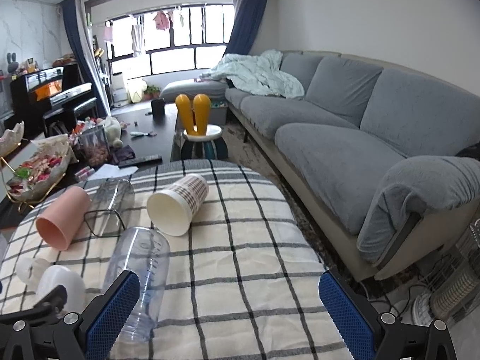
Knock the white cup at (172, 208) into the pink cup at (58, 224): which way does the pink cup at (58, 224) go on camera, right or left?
left
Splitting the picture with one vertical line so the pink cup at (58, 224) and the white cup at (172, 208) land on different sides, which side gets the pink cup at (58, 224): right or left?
left
